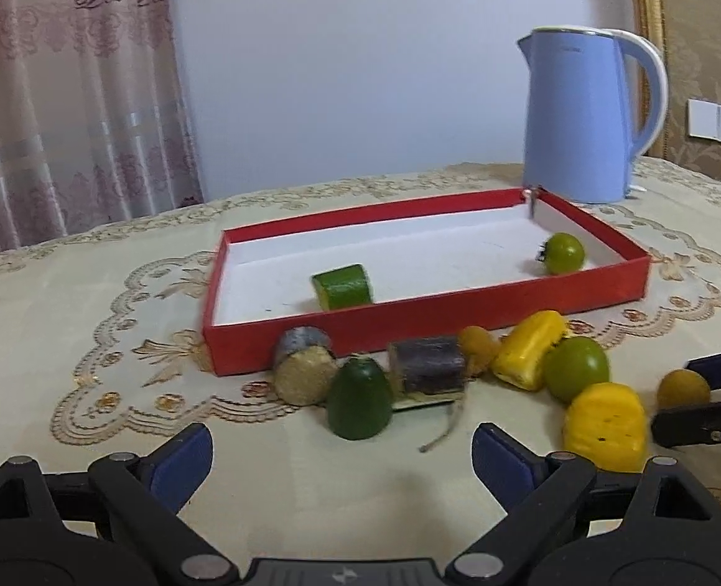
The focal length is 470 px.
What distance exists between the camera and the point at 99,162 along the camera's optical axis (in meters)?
1.03

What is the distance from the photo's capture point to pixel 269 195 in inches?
25.75

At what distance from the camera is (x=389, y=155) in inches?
48.79

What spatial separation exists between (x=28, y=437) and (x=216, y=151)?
1.24 m

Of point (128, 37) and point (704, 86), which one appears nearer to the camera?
point (704, 86)

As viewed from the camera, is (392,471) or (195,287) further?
(195,287)

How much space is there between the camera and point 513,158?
1.17 m

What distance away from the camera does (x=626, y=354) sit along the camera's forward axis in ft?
0.84

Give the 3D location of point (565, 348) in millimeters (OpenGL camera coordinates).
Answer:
(105, -27, -220)

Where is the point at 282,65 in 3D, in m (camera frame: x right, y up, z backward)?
(-0.211, 0.633, -1.168)

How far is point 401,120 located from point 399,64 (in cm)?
15.4

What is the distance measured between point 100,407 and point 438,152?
44.16 inches

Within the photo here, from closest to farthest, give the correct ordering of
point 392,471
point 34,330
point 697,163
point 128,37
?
point 392,471, point 34,330, point 697,163, point 128,37

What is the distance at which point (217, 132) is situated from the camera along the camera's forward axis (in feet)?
4.25

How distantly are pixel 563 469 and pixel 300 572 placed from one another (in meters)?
0.06

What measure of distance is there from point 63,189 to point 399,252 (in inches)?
33.51

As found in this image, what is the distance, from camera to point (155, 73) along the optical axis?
3.861 feet

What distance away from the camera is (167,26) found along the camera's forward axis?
113.6 cm

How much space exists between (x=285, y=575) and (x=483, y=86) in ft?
4.02

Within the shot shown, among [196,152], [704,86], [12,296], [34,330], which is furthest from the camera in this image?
[196,152]

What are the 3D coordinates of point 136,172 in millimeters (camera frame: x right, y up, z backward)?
(-617, 342, -1159)

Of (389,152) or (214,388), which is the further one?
(389,152)

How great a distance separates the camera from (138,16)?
1.05 m
